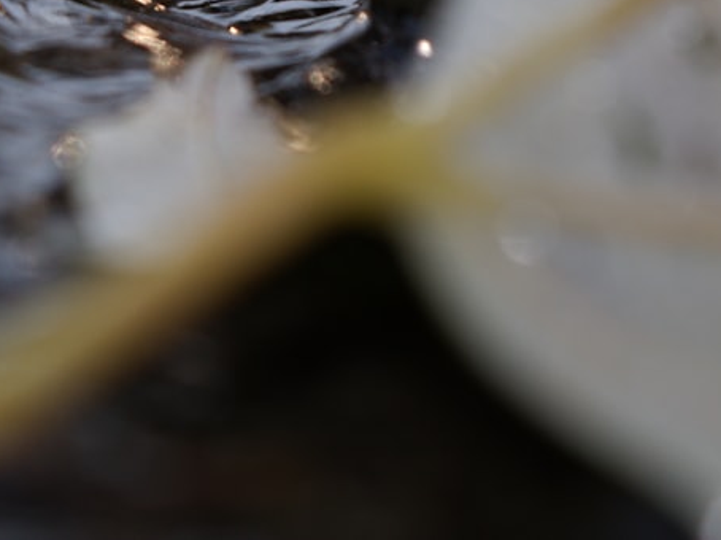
dist the crumpled leaf @ [664, 62] to the white petal-like leaf @ [170, 161]?
[a] 6.6 cm
[b] 3.4 cm
[c] 12.8 cm
[d] 1.8 cm
=> b
Depth to the white petal-like leaf @ [170, 161], please.
[a] 9.9 cm
[b] 15.3 cm
=> b
